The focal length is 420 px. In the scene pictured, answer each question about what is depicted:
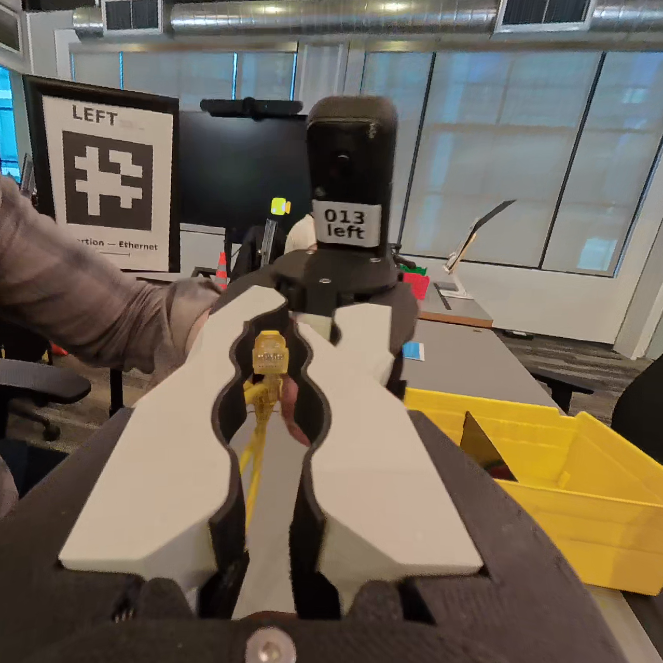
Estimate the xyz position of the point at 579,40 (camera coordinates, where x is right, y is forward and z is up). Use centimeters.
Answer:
(202.6, 416.4, 241.0)

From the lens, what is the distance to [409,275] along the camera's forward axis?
7.011 feet

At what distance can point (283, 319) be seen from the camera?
0.213m

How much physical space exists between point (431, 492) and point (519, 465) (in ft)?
1.888

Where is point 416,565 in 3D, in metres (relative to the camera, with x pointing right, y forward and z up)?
(0.013, 0.063, -0.036)

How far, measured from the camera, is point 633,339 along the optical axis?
484.9 centimetres

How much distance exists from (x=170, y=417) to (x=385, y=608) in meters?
0.055

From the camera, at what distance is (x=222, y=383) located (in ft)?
0.322

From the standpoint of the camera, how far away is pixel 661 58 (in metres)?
4.649

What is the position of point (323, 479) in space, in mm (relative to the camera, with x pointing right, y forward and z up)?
(-2, 76, -28)

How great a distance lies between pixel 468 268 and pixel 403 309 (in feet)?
16.886

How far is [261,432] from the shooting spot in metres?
0.179

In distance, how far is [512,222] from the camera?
199.42 inches

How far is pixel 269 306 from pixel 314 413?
0.119m

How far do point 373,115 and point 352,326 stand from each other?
3.83 inches

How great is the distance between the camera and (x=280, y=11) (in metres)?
4.204

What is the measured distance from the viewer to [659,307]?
4.711 meters
